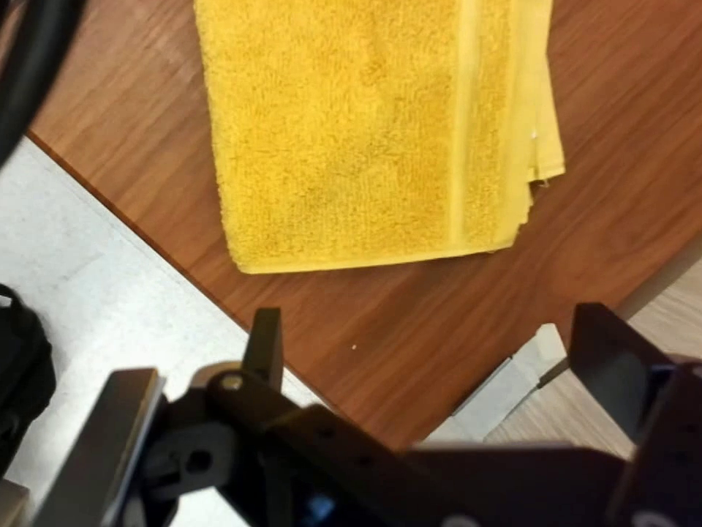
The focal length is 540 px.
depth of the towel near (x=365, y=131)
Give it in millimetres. 249 mm
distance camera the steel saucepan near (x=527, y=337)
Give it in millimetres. no steel saucepan visible
